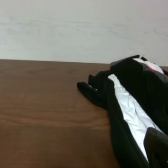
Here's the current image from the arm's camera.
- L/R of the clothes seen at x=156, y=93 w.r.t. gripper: Right.
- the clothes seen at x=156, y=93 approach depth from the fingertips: 10.5 inches.
